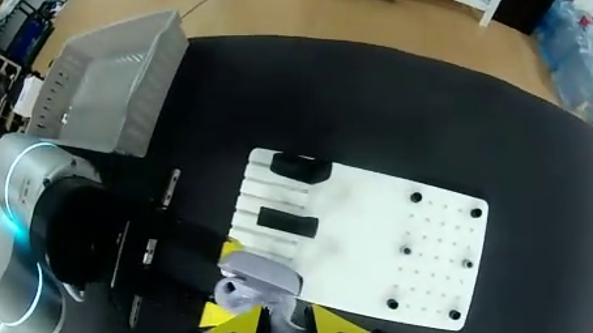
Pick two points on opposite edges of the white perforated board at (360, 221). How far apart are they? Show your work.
Actual span ~ 15.5 cm
Endpoints: (341, 308), (372, 172)
Span in pixels = sqrt((372 - 341)**2 + (308 - 172)**2) = 139 px
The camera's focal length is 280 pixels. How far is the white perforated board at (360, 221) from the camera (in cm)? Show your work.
Depth = focal length * actual span / span in pixels = 280 * 15.5 / 139 = 31.2 cm
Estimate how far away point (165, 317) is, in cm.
31.9
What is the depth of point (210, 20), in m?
1.312
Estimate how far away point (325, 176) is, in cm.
27.5
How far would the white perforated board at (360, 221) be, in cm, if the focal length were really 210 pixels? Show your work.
Depth = focal length * actual span / span in pixels = 210 * 15.5 / 139 = 23.4 cm
